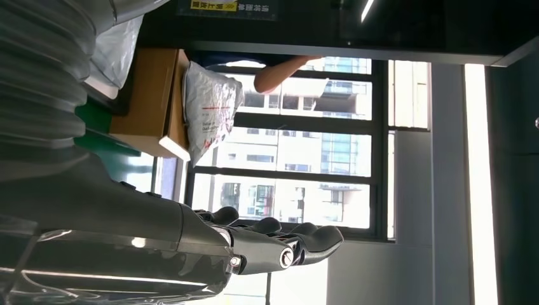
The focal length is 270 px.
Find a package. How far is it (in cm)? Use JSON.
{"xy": [214, 98], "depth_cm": 67.6}
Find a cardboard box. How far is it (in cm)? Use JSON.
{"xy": [152, 129], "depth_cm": 57.3}
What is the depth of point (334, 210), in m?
3.271
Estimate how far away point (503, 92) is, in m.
2.180
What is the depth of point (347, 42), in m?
0.560
